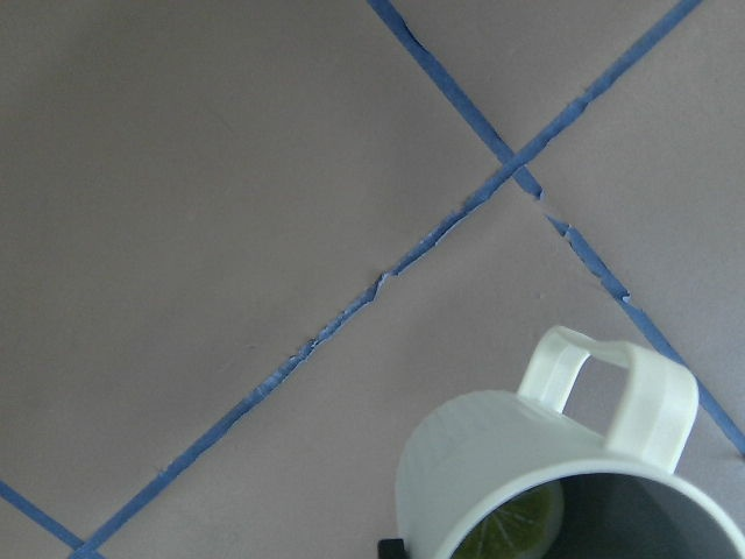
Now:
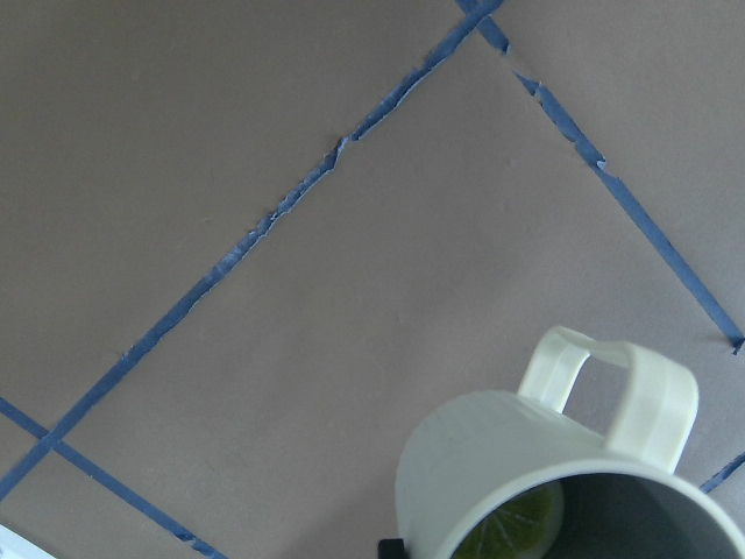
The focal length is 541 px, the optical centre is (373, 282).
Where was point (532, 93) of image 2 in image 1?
[562, 234]
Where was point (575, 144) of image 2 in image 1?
[601, 280]
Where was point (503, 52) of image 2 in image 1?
[536, 198]
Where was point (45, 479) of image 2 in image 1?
out of view
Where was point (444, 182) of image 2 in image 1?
[477, 313]
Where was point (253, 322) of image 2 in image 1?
[289, 440]
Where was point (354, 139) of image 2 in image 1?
[394, 274]
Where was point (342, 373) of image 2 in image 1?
[373, 489]
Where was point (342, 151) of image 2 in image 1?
[382, 285]
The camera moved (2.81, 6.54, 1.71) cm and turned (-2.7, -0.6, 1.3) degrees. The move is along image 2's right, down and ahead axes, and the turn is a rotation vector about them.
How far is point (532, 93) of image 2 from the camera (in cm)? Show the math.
Match in image 1: (562, 234)
Lens distortion: small
Corrected for the turn = (562, 234) rotated by (2.7, 0.6, -1.3) degrees = (568, 204)
Shift in y = 204 - 93 = 111 px
Pixels from centre = 204 - 282 = -78 px
Depth = (focal length * move down - pixels from centre * move ahead) / shift = (541 * 6.54 - (-78) * 1.71) / 111 = (3538.14 - (-133.38)) / 111 = 3671.52 / 111 = 33.1 cm
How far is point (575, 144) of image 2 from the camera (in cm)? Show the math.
Match in image 1: (601, 280)
Lens distortion: small
Corrected for the turn = (601, 280) rotated by (2.7, 0.6, -1.3) degrees = (608, 249)
Shift in y = 249 - 144 = 105 px
Pixels from centre = 249 - 282 = -33 px
Depth = (focal length * move down - pixels from centre * move ahead) / shift = (541 * 6.54 - (-33) * 1.71) / 105 = (3538.14 - (-56.43)) / 105 = 3594.57 / 105 = 34.2 cm
